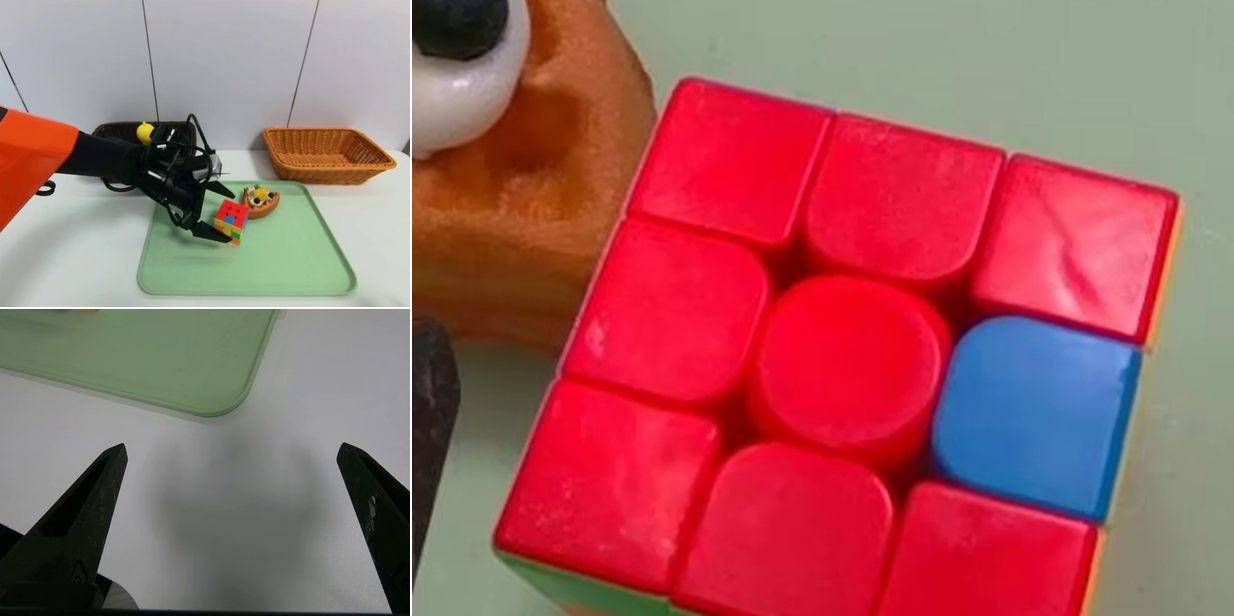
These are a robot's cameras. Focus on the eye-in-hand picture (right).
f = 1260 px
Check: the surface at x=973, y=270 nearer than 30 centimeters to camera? Yes.
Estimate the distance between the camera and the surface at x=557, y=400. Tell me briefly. Roughly 12.3 centimeters.
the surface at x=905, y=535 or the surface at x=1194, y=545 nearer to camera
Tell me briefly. It looks like the surface at x=905, y=535 is nearer.
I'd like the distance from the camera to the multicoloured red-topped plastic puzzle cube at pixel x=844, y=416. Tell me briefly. Somewhere near 12.1 centimeters.
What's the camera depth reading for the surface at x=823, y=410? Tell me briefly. Roughly 12.2 centimeters.
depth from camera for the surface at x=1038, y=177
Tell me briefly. The camera is 13.1 centimeters from the surface at x=1038, y=177.
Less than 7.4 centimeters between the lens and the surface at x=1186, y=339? No.
